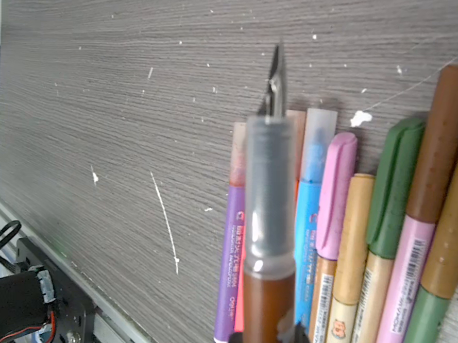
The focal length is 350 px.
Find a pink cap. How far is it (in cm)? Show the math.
Position in the image: (341, 153)
Opposite edges: (324, 258), (345, 132)
Apparent size = √((345 − 324)² + (258 − 132)²) = 128 px
Physical size ≈ 5.9 cm
Distance = focal length × physical size / apparent size = 350 × 5.9 / 128 = 16.1 cm
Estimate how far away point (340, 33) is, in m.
0.18
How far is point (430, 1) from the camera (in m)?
0.15
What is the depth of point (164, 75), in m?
0.27
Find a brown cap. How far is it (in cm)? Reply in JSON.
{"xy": [451, 112], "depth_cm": 13.5}
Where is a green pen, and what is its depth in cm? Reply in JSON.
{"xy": [396, 168], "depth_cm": 15.0}
